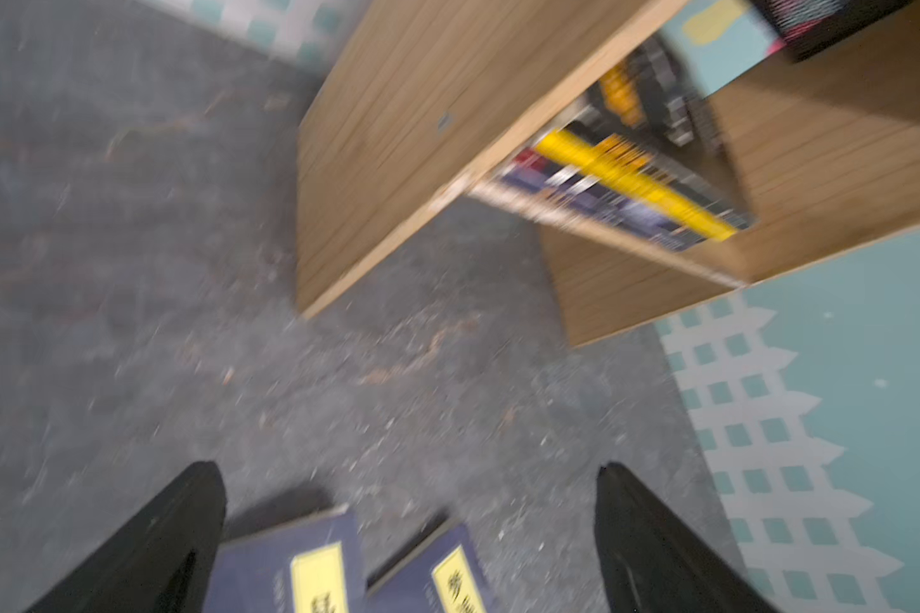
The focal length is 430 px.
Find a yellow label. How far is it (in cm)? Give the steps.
Position in the image: (319, 584)
Edges: (293, 595), (345, 590)
Span in the image = √((345 − 293)² + (595 − 590)²) = 52 px
True span ≈ 3.2 cm
Distance from the camera = focal length × true span / span in the image = 430 × 3.2 / 52 = 26.5 cm
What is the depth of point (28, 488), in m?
0.232
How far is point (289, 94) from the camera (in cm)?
46.6
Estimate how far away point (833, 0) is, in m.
0.369
